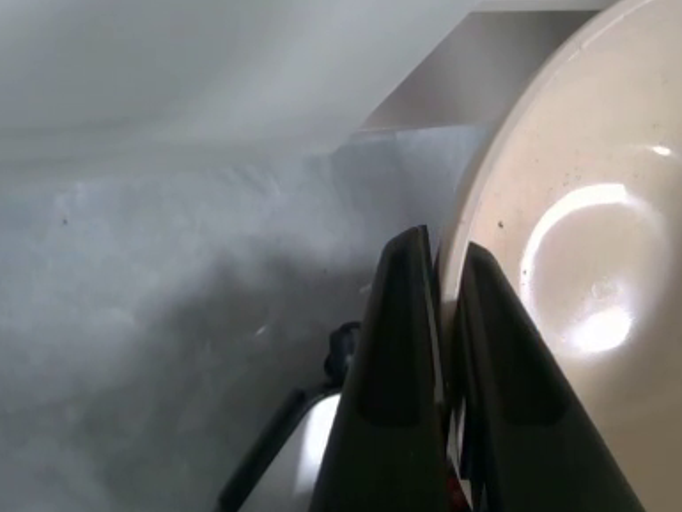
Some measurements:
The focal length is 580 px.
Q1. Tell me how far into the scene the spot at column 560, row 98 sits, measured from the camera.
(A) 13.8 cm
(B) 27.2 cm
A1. (A) 13.8 cm

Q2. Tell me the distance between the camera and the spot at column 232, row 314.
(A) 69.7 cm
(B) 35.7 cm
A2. (A) 69.7 cm

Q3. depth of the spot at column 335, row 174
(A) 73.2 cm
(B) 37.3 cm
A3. (A) 73.2 cm

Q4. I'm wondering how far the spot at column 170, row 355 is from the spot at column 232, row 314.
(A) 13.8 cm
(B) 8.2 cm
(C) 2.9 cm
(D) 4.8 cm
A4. (B) 8.2 cm

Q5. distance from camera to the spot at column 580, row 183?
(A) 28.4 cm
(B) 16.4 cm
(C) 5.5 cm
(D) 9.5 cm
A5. (B) 16.4 cm

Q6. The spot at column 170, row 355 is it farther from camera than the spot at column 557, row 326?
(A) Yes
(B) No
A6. (A) Yes

